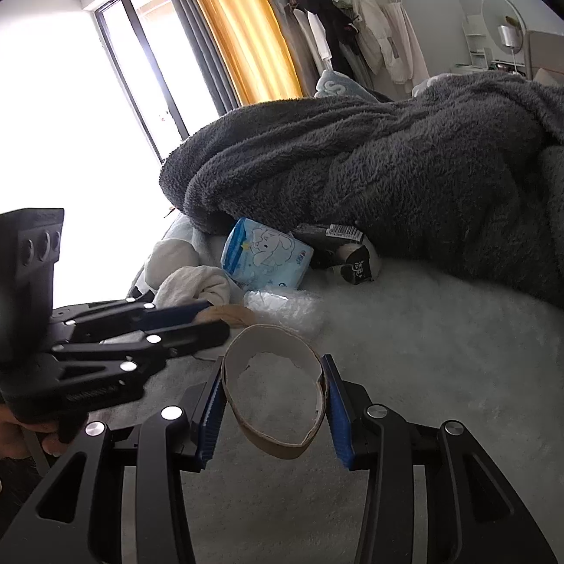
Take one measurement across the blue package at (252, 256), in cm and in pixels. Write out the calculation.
True size ≈ 7.8 cm
Edge pixels: (225, 244), (302, 278)
Apparent size = √((302 − 225)² + (278 − 244)²) = 84 px
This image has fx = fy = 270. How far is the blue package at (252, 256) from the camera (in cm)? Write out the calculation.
Depth = focal length × true size / apparent size = 270 × 7.8 / 84 = 25.1 cm
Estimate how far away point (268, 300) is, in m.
0.197
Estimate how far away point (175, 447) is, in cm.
6.2
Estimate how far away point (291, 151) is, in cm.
23.0
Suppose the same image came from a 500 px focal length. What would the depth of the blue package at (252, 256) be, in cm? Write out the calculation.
Depth = focal length × true size / apparent size = 500 × 7.8 / 84 = 46.4 cm
